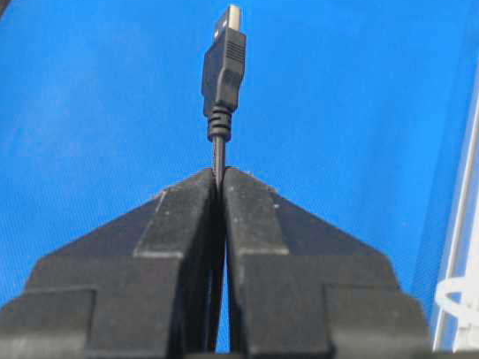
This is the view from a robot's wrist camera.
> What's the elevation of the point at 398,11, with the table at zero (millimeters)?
0mm
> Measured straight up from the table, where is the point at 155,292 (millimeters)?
182mm
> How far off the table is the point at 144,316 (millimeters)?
185mm
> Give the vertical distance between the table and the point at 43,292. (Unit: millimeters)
182mm
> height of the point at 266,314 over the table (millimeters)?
185mm
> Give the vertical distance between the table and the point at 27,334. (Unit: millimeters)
187mm
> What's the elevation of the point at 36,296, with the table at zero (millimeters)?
183mm
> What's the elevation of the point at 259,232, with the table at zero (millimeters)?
167mm
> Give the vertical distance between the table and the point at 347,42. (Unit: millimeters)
0mm
